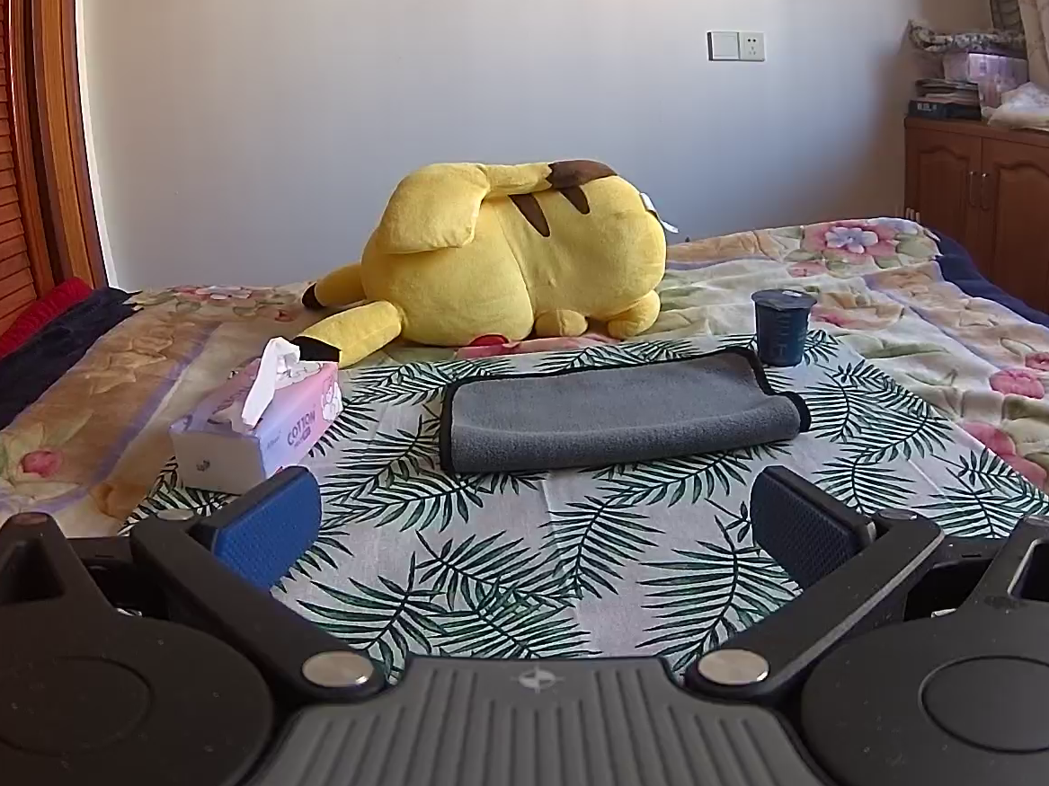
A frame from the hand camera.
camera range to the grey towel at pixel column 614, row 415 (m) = 0.545
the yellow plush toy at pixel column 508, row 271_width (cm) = 21.7
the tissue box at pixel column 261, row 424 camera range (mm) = 456
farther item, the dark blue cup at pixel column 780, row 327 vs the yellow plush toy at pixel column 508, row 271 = yellow plush toy
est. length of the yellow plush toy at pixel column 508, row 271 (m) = 0.377
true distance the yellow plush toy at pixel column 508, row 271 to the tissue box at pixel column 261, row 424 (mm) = 399
